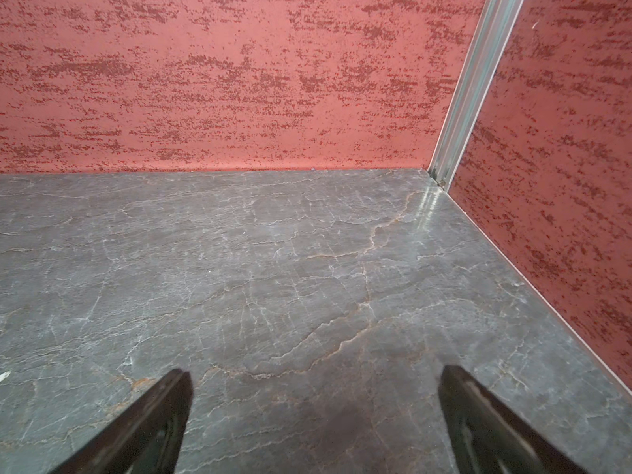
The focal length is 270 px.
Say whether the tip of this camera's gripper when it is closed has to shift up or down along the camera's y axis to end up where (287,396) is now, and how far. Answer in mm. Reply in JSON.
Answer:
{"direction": "down", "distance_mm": 56}

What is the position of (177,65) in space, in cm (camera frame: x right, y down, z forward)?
(-18.8, -21.6, 35.4)

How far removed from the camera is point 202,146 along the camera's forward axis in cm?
42.2

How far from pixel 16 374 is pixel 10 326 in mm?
48

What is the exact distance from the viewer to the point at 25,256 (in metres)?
0.27

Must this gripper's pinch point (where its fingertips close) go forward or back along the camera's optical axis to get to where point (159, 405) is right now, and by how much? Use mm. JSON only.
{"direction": "back", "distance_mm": 18}

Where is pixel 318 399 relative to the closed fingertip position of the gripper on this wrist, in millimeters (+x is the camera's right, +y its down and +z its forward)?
(3, 58, 94)

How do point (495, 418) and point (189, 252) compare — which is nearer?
point (495, 418)

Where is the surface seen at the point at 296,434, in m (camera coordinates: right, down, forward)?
(-0.012, 0.120, 0.174)

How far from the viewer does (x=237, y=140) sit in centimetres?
42.6

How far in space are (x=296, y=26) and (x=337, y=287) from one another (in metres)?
0.32

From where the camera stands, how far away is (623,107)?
0.25 metres

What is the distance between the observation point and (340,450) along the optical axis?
169 millimetres

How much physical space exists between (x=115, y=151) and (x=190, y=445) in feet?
1.36

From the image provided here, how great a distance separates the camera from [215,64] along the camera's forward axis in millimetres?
361

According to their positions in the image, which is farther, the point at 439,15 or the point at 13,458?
the point at 439,15

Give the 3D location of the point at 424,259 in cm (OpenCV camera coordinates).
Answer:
(12.4, 2.3, 30.4)

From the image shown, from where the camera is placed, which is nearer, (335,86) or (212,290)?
(212,290)

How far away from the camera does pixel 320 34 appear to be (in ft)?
1.18

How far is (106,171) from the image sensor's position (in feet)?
1.39

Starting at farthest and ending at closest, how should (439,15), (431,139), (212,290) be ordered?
(431,139), (439,15), (212,290)

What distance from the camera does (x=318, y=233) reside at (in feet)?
1.07

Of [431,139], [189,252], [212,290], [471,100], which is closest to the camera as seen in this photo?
[212,290]

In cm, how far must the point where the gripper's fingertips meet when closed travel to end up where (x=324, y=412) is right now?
10.9

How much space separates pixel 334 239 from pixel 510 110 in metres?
0.30

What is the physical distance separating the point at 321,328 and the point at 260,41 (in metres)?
0.35

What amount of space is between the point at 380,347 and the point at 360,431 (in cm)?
6.1
